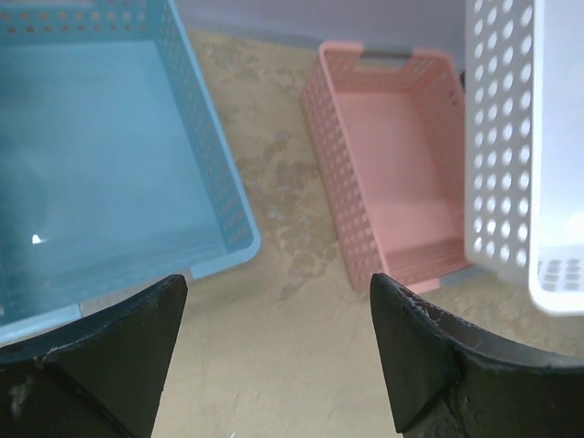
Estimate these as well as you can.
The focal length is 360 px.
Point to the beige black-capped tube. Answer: No beige black-capped tube visible
If I'm looking through this camera, how far away is point (x=247, y=46) (metres)? Answer: 0.459
From the camera, how far is point (x=90, y=342) (metres)? Answer: 0.078
Where in the image do you see a light blue plastic basket, and how far from the camera (in metres)? Answer: (x=109, y=156), 0.357m
